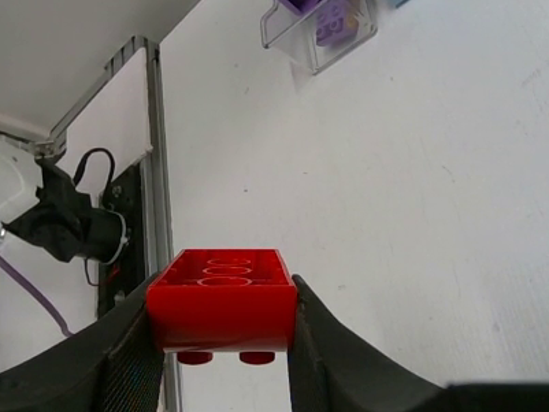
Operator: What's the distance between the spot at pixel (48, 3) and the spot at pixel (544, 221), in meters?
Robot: 0.696 m
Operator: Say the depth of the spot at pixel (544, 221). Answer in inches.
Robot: 12.9 in
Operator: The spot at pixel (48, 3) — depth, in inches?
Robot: 29.2 in
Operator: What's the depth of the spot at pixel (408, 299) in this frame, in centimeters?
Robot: 37.5 cm
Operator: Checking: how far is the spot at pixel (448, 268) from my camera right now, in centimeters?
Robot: 36.1 cm
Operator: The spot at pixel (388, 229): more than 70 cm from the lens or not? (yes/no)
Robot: No
